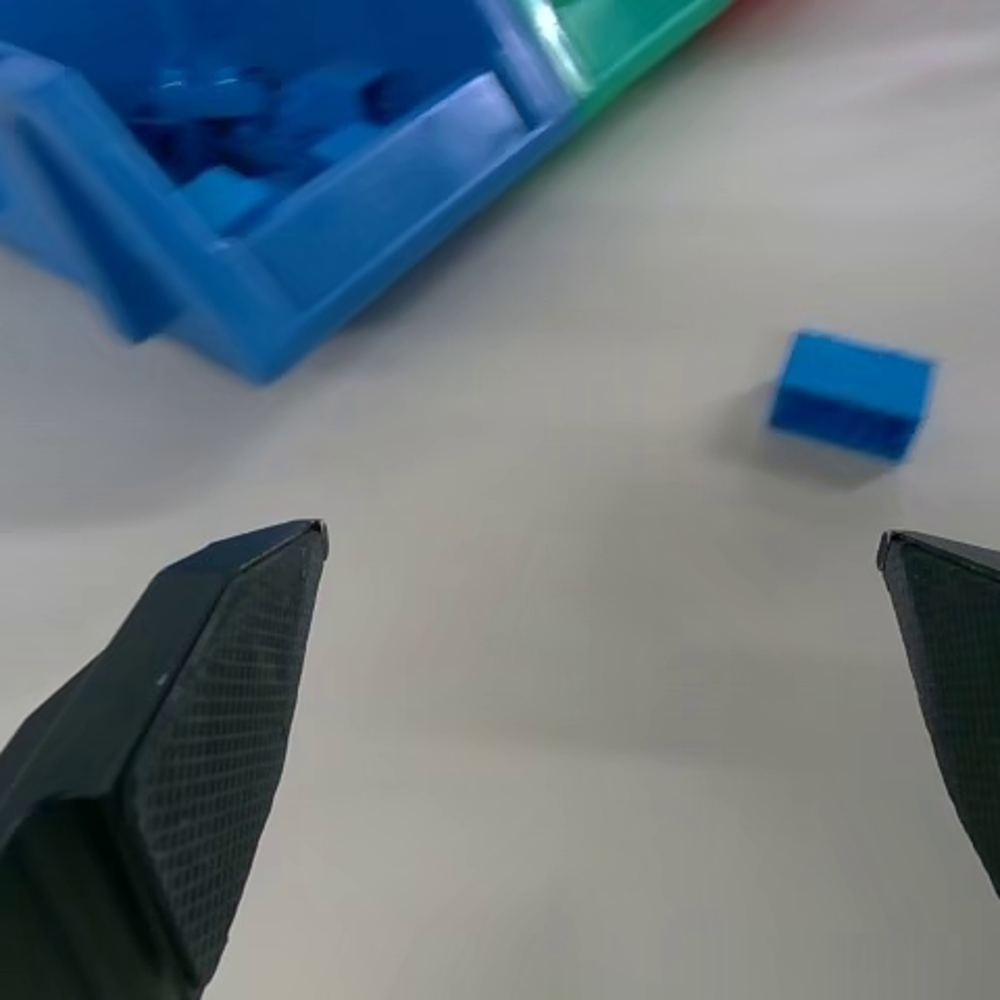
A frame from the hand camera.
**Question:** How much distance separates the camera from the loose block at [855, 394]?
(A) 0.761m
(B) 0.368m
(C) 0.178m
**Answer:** C

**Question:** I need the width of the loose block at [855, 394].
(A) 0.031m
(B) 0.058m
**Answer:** A

